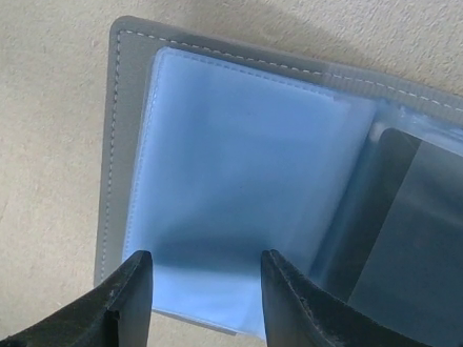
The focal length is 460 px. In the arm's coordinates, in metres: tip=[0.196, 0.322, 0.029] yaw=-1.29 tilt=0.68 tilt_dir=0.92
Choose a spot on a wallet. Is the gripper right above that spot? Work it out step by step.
Wallet: pixel (454, 212)
Where the gripper would land: (212, 253)
Error right in the picture ≈ 0.070 m
Error up in the picture ≈ 0.022 m
Picture right, in the arm's axes = (cos(yaw), sin(yaw)) = (cos(-1.29), sin(-1.29)) = (0.277, -0.961)
Picture up, in the arm's axes = (-sin(yaw), cos(yaw)) = (0.961, 0.277)
Move = error right × picture right + error up × picture up = 0.070 × (0.277, -0.961) + 0.022 × (0.961, 0.277) = (0.041, -0.061) m
New position = tip + move = (0.196, 0.322) + (0.041, -0.061) = (0.237, 0.261) m
Length of the move = √(0.041² + (-0.061)²) = 0.073 m
Lined up (within 0.02 m)? 0.073 ≥ 0.02, so no
